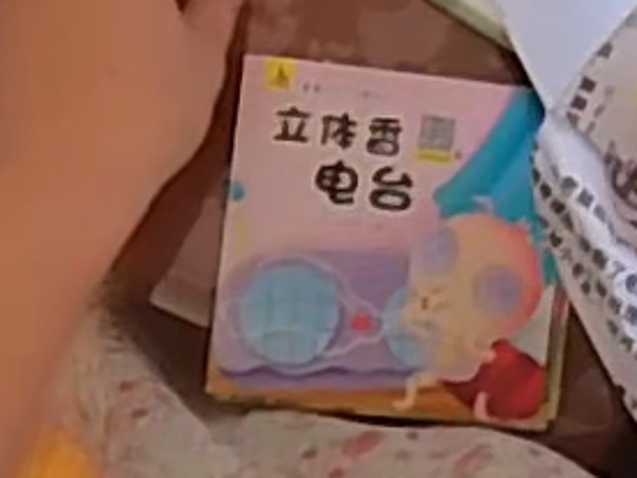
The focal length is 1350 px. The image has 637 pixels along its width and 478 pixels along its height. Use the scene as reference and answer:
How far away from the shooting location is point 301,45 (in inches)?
20.88

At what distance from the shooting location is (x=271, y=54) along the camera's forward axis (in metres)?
0.528

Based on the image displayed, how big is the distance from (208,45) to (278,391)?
0.141m

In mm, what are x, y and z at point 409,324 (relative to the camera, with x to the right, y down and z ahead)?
(35, 33, 521)

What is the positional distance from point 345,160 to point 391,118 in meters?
0.024

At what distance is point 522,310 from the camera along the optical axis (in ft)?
1.713

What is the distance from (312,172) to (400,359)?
8.0 cm

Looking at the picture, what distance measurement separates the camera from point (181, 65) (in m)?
0.434

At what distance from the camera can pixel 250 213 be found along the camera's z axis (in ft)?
1.696

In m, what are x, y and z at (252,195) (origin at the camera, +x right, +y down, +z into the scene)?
(-0.025, -0.017, 0.517)

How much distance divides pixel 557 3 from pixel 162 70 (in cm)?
16.4

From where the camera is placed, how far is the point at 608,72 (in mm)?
436

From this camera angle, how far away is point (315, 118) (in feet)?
1.700

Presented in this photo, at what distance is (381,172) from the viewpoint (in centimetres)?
52.0

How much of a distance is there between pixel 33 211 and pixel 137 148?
0.137 feet

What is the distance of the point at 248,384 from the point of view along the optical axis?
0.517 m

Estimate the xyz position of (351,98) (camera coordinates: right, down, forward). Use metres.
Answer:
(0.013, -0.054, 0.519)

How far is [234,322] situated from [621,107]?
17.2 centimetres
